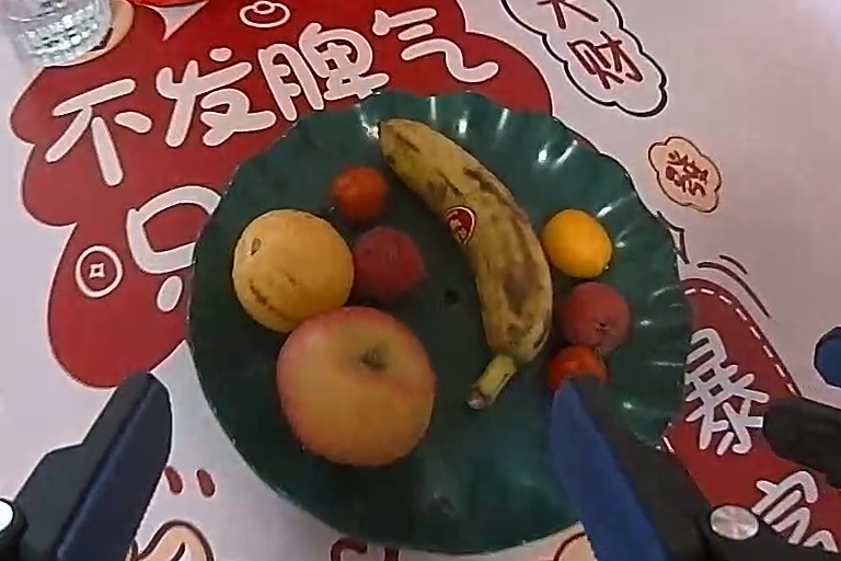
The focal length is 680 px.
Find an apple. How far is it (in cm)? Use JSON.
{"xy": [354, 373], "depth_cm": 24.6}
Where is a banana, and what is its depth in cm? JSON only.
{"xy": [499, 244], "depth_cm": 30.2}
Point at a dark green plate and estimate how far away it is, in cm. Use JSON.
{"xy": [481, 487], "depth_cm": 26.8}
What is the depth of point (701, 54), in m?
0.44
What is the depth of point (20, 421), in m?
0.28
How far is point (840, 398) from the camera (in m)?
0.30
